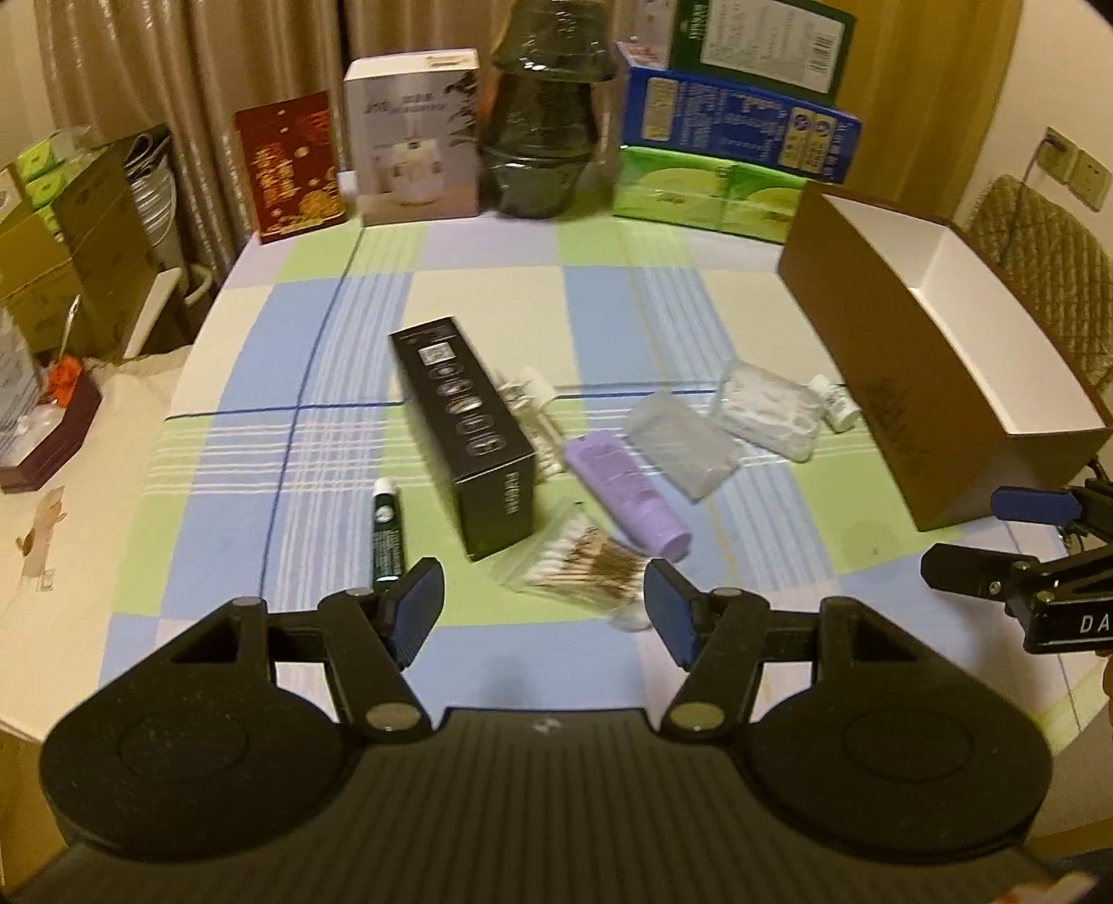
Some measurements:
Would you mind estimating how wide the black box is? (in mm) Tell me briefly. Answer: The estimated width of the black box is 45 mm.
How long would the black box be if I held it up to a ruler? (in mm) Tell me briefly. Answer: Along its longest axis, the black box measures 146 mm.
